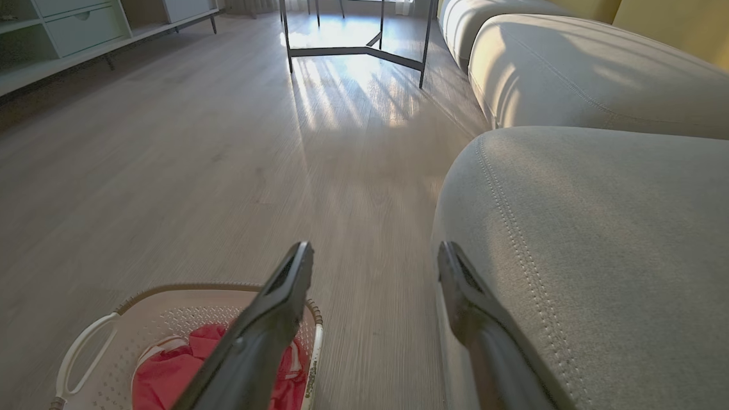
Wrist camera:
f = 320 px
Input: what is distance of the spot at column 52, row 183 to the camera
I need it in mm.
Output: 937 millimetres
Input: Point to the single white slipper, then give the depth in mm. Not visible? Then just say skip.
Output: skip
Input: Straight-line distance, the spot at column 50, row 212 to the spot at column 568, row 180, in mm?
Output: 1176 millimetres
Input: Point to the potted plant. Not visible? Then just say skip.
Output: skip
